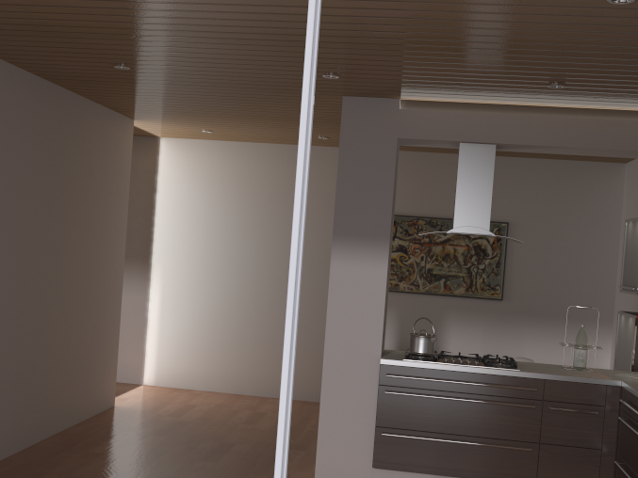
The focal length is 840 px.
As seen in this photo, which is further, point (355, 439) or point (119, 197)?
point (119, 197)

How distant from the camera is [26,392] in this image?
6053 millimetres

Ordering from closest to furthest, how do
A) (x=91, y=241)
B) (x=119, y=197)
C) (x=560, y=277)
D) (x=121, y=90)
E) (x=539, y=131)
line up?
(x=539, y=131) < (x=121, y=90) < (x=91, y=241) < (x=119, y=197) < (x=560, y=277)

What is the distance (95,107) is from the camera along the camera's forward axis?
22.8ft

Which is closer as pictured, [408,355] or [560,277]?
[408,355]

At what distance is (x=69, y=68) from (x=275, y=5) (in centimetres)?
232

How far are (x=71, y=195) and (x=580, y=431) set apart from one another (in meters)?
4.17

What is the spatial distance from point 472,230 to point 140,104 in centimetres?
295

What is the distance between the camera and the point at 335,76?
520cm

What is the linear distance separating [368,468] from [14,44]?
3578 mm

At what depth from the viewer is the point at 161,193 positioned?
9.05m

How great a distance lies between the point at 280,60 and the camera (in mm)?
4871

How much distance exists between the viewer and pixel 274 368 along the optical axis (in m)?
8.86

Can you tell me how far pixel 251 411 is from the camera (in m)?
8.04

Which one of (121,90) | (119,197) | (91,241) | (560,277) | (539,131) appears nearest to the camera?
(539,131)

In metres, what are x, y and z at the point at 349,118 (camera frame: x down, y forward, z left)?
(-0.84, 5.84, -0.21)

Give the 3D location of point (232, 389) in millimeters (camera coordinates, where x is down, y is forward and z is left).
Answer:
(1612, 8910, 930)

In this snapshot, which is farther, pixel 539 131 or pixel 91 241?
pixel 91 241

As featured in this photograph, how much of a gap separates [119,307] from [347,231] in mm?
2922

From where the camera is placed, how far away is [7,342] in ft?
18.8

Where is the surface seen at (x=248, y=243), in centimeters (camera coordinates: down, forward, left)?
(5, 892, 76)

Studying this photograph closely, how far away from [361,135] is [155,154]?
12.6 feet

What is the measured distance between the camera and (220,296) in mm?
8947
